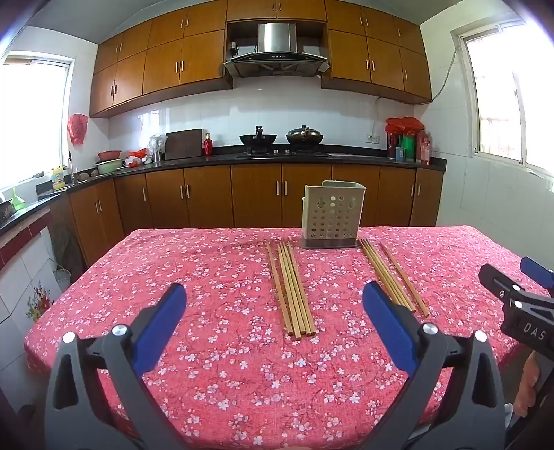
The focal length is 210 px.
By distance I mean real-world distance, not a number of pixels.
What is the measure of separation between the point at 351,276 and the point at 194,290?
277mm

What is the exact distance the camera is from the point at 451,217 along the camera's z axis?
1465mm

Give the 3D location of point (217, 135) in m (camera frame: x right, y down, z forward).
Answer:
(-0.597, -0.894, 1.940)

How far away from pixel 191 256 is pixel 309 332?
0.30m

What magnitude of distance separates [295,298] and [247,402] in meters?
0.18

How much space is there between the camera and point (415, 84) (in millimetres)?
1407

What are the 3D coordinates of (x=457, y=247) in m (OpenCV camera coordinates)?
(0.512, 0.064, 0.441)

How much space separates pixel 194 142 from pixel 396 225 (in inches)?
81.31

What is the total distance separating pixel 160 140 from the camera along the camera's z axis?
6.030ft

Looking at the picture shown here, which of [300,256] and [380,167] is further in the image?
[380,167]

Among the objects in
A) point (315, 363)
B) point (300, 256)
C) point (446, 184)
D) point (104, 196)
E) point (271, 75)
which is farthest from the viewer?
point (271, 75)

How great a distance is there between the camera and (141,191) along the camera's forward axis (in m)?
1.54

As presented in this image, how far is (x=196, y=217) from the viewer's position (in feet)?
5.38

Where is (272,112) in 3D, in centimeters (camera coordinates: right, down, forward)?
(-3.9, -109.9, 187.6)

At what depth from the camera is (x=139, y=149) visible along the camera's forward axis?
1941 millimetres

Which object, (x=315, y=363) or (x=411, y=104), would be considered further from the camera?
(x=411, y=104)

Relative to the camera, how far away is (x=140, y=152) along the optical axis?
6.148 ft

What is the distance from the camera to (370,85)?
1.50 m

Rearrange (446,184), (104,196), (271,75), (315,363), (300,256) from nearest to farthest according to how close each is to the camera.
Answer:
1. (315,363)
2. (300,256)
3. (104,196)
4. (446,184)
5. (271,75)

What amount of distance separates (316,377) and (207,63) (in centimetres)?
204.3

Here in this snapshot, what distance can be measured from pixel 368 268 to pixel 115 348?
41.4 centimetres

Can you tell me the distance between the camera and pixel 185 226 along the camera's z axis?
1.67 metres

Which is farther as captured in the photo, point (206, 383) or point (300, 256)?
point (300, 256)
